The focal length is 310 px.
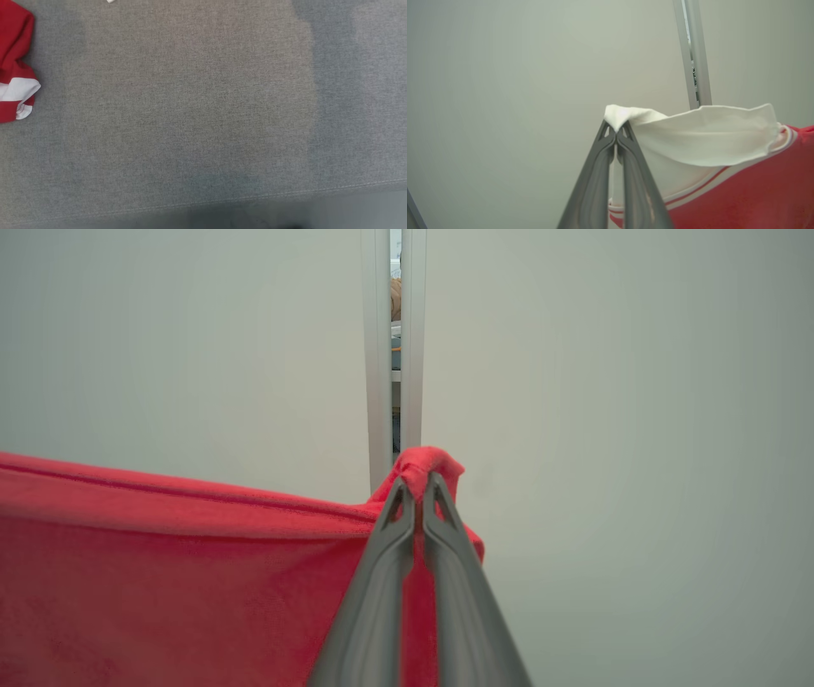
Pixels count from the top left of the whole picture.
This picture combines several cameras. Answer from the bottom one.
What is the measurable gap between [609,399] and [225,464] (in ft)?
2.032

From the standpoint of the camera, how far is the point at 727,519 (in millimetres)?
499

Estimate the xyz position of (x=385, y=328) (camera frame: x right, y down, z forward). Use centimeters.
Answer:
(-3.3, -20.0, 48.5)

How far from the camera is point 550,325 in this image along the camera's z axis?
444mm

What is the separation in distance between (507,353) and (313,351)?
0.288 meters

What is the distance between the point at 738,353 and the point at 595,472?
26.0 centimetres

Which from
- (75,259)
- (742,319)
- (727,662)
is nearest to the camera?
(742,319)

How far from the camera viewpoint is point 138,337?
47.7 centimetres

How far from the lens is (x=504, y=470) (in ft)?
1.644

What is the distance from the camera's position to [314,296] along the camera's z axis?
0.451 meters

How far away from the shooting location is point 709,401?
0.451 m

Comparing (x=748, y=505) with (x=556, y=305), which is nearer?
(x=556, y=305)

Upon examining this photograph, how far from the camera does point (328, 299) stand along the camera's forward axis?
0.451m

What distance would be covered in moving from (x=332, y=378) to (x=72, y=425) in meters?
0.482

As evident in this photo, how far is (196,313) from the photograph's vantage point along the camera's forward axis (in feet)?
1.519

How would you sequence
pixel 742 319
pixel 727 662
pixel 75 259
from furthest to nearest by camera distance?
pixel 727 662
pixel 75 259
pixel 742 319

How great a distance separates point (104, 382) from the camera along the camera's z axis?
499mm

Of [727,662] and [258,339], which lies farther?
[727,662]

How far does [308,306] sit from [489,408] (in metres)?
0.307

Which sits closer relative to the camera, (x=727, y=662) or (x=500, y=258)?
(x=500, y=258)

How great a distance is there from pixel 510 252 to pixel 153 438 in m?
0.632

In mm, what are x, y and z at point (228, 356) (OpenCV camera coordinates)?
(-276, -156, 477)

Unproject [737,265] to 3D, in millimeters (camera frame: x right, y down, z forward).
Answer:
(457, -265, 402)
